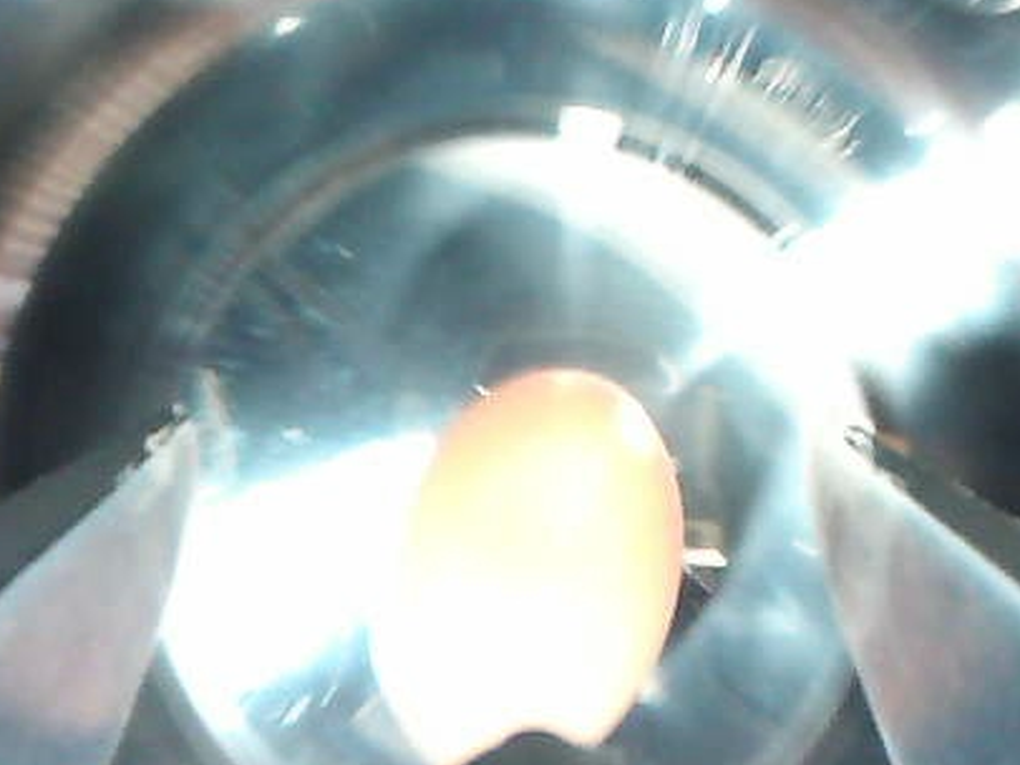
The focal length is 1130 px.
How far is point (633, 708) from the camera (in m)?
0.210
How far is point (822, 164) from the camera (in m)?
0.211
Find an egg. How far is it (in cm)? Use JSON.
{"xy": [527, 607], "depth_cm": 19.3}
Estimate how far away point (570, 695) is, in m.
0.191
